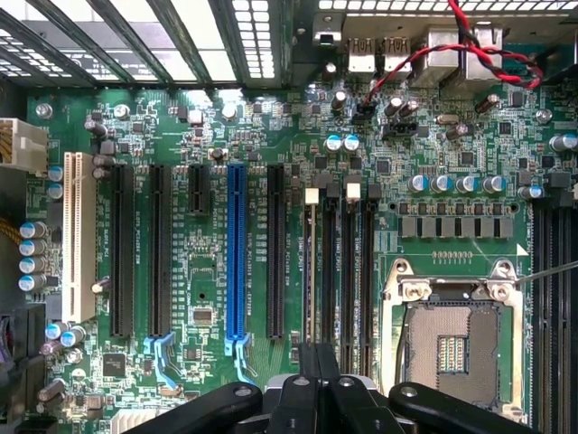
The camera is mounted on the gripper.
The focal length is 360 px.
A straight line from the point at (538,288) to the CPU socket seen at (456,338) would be 5.2 cm long.
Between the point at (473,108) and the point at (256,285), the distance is 15.3 cm.
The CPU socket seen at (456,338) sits 19.1 cm from the camera.
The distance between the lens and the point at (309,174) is 19.3 cm.
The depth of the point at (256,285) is 19.2 cm.
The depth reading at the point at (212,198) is 19.3 cm.
